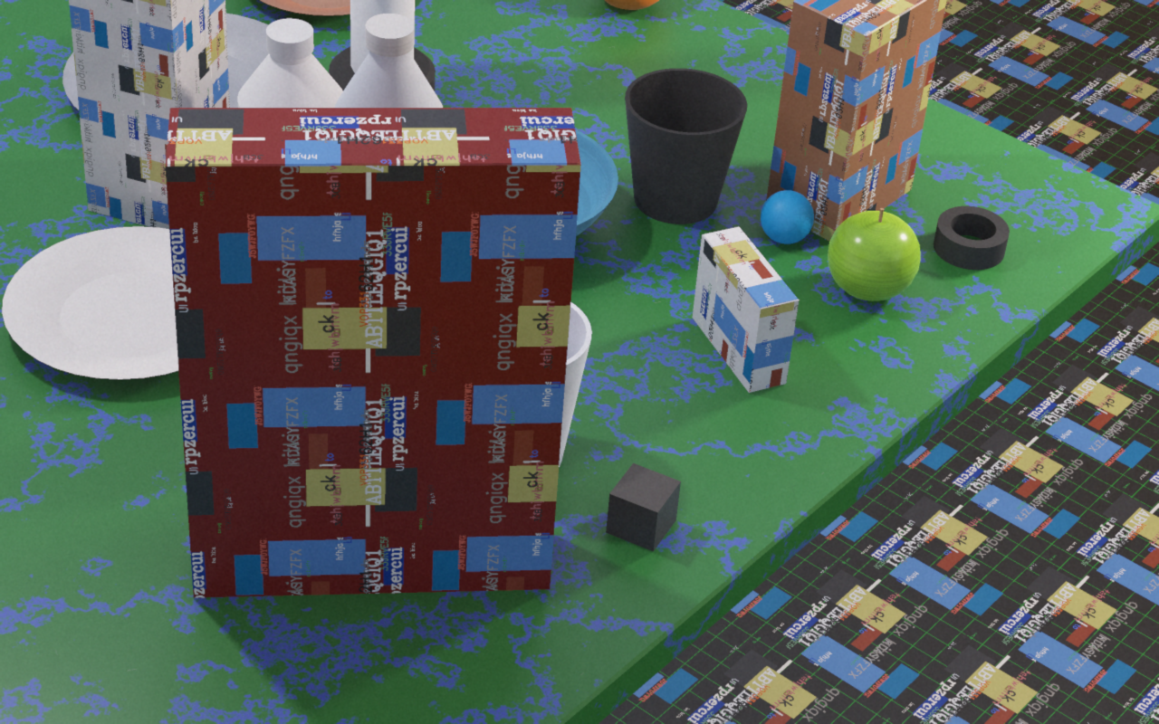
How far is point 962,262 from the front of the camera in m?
1.579

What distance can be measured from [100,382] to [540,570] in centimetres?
32.6

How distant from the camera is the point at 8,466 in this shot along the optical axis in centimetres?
136.6

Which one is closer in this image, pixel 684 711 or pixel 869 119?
pixel 869 119

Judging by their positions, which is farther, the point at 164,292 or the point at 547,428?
the point at 164,292

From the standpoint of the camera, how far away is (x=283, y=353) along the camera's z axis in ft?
3.882

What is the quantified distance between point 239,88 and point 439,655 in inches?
23.34

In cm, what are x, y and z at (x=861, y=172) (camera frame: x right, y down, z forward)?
(19.6, -13.2, 157.7)

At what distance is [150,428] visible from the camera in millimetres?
1400

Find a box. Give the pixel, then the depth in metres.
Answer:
(744, 309), 1.440 metres

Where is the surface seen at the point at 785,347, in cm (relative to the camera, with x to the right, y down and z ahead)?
(13.1, -1.0, 144.9)

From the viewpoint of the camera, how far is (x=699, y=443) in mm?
1421

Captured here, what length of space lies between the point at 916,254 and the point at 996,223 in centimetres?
10.0

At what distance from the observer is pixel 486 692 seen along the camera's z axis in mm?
1248

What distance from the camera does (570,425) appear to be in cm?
142.7

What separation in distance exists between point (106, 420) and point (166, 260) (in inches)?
6.15

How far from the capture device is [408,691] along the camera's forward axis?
1.245 m

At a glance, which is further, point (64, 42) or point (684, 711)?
point (684, 711)
